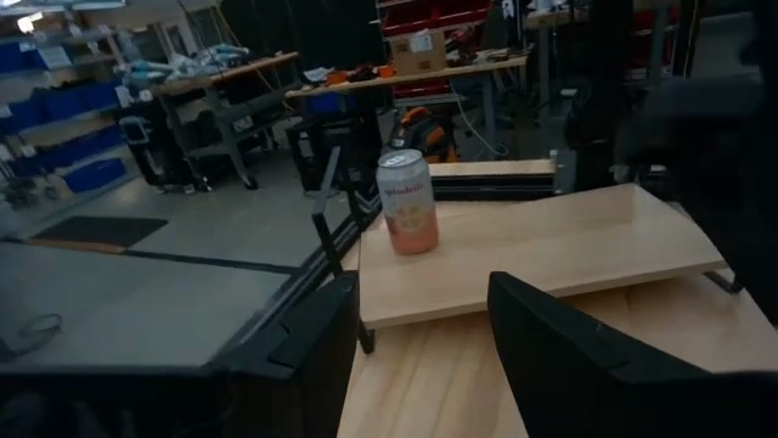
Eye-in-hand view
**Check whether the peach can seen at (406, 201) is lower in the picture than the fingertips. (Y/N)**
N

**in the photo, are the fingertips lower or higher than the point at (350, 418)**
higher

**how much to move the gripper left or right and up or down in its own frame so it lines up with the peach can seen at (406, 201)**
right by 0.007 m, down by 0.082 m

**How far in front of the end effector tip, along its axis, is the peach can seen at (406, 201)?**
about 0.357 m

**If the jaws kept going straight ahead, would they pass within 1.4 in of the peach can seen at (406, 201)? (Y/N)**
N

